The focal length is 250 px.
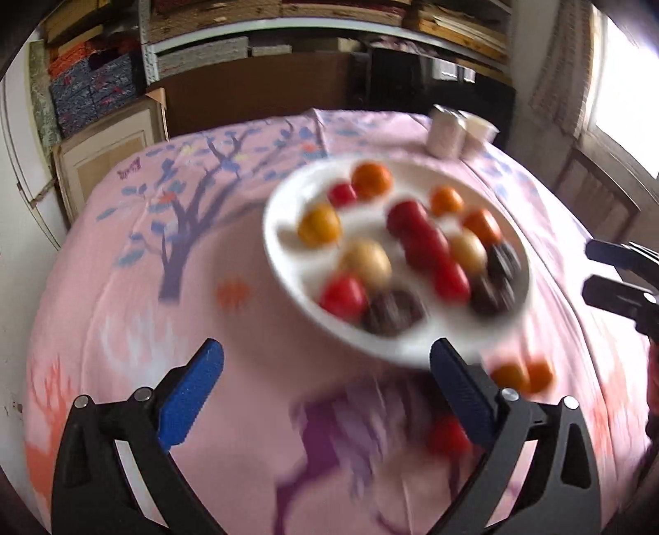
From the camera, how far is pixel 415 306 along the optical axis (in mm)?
162

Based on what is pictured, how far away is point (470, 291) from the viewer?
0.18 meters

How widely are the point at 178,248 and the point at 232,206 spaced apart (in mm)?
79

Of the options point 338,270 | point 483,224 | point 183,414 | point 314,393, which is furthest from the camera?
point 483,224

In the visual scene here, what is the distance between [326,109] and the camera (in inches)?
37.50

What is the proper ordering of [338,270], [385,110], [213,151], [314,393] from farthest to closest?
1. [385,110]
2. [213,151]
3. [338,270]
4. [314,393]

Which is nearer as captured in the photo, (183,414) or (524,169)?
(183,414)

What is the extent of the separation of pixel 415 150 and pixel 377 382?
0.40 metres

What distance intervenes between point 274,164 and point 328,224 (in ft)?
0.66

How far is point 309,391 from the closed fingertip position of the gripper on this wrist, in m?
0.05

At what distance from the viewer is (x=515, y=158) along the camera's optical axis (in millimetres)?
1156

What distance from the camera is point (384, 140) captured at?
41.3cm

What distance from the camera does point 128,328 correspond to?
0.17 meters

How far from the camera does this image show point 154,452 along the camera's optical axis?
0.129ft

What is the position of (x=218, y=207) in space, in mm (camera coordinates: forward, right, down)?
(271, -125, -74)

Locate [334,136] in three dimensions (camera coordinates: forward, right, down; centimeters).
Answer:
(40.6, 1.5, -23.9)

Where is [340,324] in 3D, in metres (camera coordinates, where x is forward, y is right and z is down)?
(0.150, 0.008, 0.032)

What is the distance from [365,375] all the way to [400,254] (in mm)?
116

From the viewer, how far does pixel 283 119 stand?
45.0 cm

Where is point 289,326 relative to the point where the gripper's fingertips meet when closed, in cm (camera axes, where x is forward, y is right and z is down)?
(5.3, -2.7, 0.7)

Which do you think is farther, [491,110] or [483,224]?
[491,110]

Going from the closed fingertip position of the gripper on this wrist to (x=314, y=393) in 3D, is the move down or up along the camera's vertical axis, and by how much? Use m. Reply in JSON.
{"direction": "down", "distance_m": 0.046}

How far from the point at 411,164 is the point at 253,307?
0.25 m

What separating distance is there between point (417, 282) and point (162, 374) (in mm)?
217

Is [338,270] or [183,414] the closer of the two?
[183,414]

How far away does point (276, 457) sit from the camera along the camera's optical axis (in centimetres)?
12.4

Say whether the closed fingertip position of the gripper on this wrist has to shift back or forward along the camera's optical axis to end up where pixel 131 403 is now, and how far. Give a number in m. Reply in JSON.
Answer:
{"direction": "back", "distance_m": 0.076}
